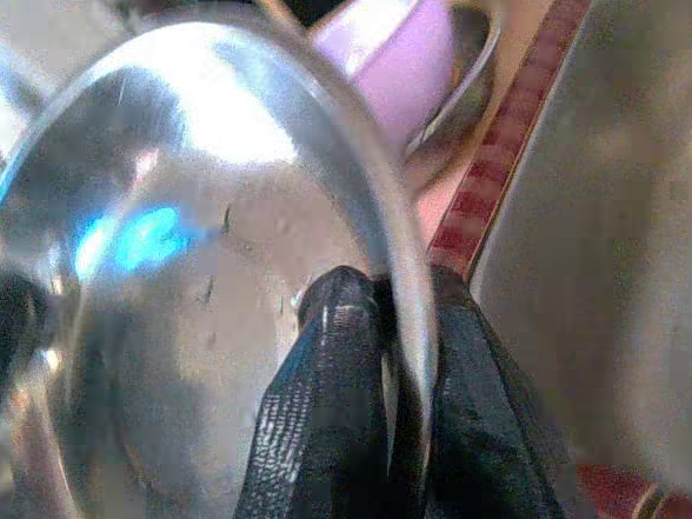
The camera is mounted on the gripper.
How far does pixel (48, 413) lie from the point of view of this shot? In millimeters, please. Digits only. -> 155
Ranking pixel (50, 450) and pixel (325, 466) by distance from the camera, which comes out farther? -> pixel (50, 450)
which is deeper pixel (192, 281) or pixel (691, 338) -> pixel (691, 338)
